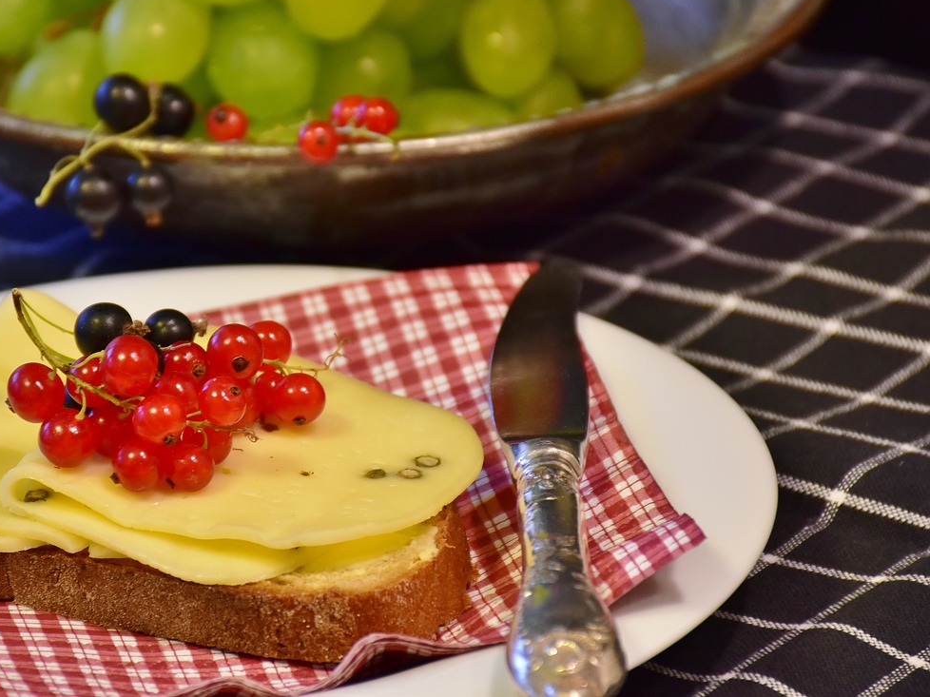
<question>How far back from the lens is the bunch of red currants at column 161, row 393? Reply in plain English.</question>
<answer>Maybe 13.7 inches.</answer>
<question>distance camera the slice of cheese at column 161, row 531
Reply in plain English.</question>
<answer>The depth is 13.5 inches.</answer>
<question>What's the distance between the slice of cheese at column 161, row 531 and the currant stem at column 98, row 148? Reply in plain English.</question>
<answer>It comes to 4.3 inches.</answer>
